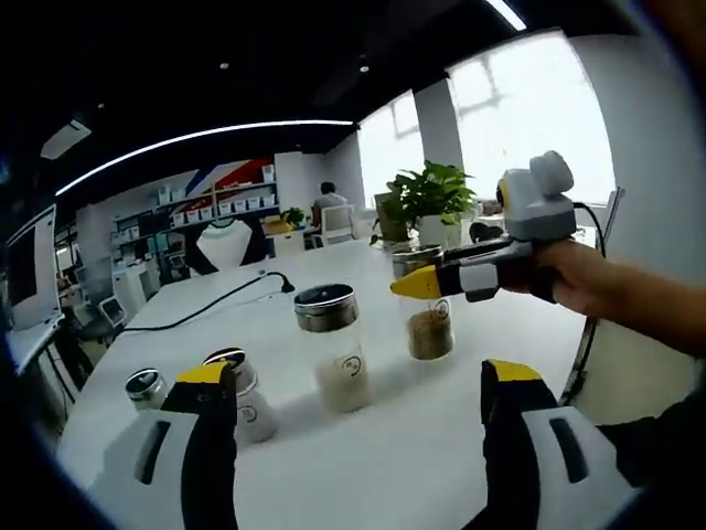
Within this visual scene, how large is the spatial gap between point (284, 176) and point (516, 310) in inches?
208.16

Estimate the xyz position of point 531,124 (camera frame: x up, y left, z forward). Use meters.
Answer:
(1.332, -1.647, 1.482)

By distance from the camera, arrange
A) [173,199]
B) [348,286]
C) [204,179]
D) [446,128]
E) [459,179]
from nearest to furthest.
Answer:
[348,286], [459,179], [446,128], [173,199], [204,179]

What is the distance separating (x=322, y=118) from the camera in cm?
355.3

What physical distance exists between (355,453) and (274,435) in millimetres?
82

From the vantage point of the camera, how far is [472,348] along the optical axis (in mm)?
269

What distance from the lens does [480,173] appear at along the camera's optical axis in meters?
2.218

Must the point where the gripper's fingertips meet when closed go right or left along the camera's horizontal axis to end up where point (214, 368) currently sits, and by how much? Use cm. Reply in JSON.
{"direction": "left", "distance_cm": 6.6}

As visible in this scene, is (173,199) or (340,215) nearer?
(340,215)

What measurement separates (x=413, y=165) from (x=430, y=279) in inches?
131.87

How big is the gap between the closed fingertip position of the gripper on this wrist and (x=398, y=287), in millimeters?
97

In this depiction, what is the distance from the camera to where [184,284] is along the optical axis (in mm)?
809

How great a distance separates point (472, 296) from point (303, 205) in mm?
5226

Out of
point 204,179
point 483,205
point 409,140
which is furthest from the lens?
point 204,179

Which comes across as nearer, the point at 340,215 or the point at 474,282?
the point at 474,282

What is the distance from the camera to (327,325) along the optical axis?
0.176 m

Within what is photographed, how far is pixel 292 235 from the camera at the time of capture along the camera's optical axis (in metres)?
2.859

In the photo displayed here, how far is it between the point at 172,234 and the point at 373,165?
4446 mm

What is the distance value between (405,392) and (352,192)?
479.6 cm

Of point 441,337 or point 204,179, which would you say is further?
point 204,179

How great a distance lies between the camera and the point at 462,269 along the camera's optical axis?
0.174m

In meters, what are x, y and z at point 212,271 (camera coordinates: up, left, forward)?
(-0.044, 0.755, 1.011)

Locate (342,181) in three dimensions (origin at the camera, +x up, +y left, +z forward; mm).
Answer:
(1798, 401, 4953)

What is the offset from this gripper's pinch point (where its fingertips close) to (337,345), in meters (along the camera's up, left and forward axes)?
(-0.017, 0.017, 0.057)

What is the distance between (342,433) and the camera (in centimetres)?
17.2

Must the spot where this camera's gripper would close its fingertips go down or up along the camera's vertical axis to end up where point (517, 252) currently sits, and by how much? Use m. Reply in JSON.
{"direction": "up", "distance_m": 0.059}

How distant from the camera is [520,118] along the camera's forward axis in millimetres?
1562
